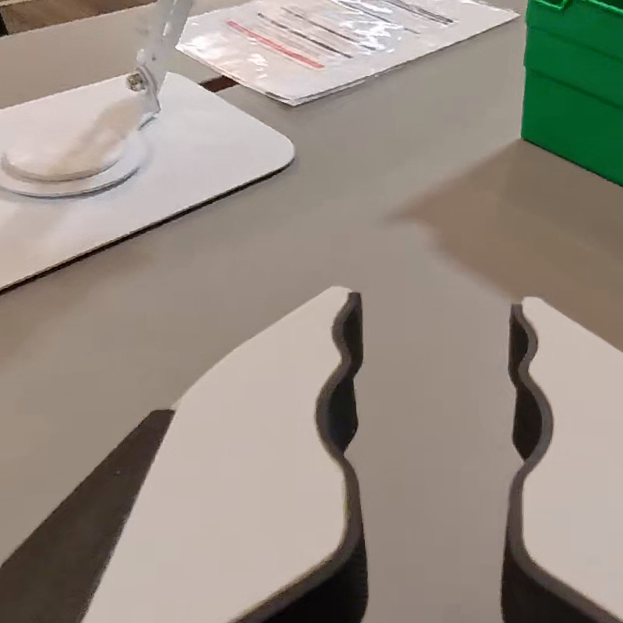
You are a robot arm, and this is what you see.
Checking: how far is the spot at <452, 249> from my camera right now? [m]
0.346 m
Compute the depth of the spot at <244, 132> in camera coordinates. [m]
0.440 m
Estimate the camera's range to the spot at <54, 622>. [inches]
2.8 in
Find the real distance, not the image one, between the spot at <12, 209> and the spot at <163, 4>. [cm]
13.9 cm
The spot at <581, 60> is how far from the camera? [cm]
35.9 cm
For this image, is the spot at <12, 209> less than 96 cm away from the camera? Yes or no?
Yes
